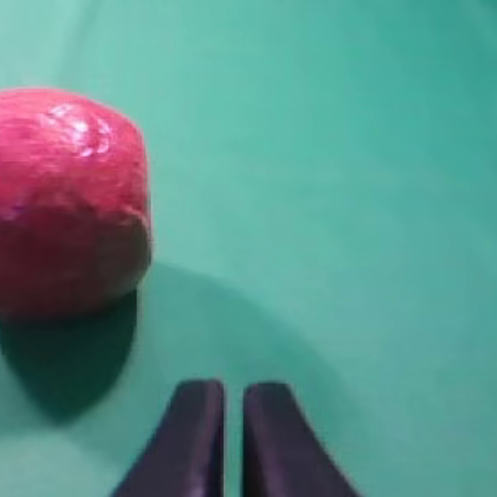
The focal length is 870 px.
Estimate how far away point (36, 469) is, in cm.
26.7
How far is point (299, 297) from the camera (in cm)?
33.4
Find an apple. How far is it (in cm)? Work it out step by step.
Position in the image: (43, 205)
Edge pixels: (35, 90), (45, 320)
Size in pixels = √((45 − 35)² + (320 − 90)²) = 230 px
Physical size ≈ 7.6 cm
Depth = focal length × physical size / size in pixels = 870 × 7.6 / 230 = 28.7 cm
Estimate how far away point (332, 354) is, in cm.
31.3
